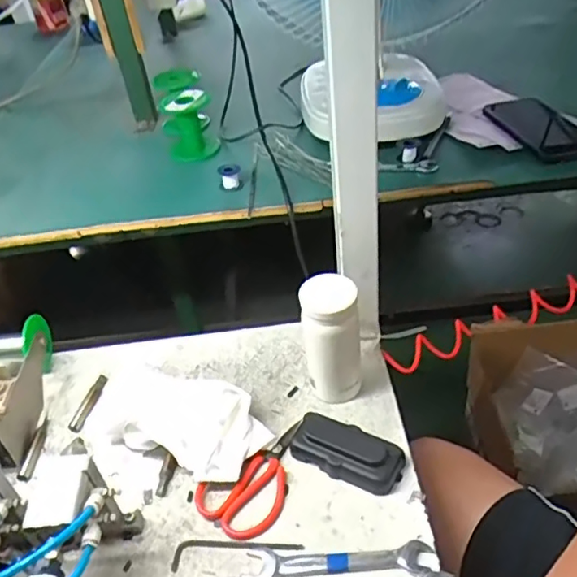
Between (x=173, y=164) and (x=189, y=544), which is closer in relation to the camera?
(x=189, y=544)

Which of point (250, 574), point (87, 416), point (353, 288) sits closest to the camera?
point (250, 574)

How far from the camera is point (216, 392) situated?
22.95 inches

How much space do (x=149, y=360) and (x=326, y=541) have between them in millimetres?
295

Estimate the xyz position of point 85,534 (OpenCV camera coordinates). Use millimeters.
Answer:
(-152, 184, 437)

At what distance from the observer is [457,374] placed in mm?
1376

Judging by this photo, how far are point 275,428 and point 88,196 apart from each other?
15.18 inches

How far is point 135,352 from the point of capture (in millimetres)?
701

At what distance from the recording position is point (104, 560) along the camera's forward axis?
0.52 m

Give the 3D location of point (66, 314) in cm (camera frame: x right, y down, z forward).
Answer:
(-61.2, 7.3, 160.8)

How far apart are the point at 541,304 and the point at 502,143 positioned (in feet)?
1.99

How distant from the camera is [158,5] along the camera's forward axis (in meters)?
0.90

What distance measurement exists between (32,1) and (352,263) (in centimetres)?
110.1

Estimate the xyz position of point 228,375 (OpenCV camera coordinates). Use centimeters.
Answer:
(-6.8, 10.0, 67.0)

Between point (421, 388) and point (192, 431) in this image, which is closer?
point (192, 431)

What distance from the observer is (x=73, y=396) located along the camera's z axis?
659 millimetres

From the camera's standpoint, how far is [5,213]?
74.5 cm

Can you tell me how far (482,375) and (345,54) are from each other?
0.83 metres

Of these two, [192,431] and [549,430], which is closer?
[192,431]

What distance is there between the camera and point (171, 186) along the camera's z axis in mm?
743

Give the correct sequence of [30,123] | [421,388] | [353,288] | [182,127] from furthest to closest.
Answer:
[421,388]
[30,123]
[182,127]
[353,288]

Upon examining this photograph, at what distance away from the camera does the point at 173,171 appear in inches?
30.04

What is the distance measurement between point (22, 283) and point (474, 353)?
117.0cm
